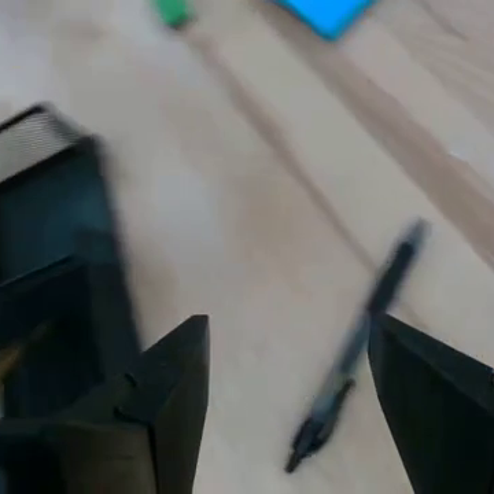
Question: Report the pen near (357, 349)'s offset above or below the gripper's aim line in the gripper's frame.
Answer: 0.07 m down.

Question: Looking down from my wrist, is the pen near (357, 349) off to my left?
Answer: No.

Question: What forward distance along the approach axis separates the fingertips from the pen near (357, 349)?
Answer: 0.09 m.

